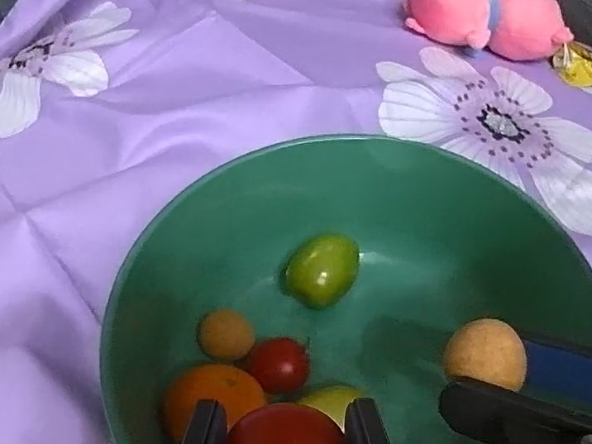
### Measuring sideways from the green bowl at column 455, row 246, which edge of the frame, right or left, could a ruler reach only in the longest distance?
left

### Which is nearer to bumping into the bottom border of the picture: the green fruit at column 322, row 269 or the small red tomato at column 280, row 362?
the small red tomato

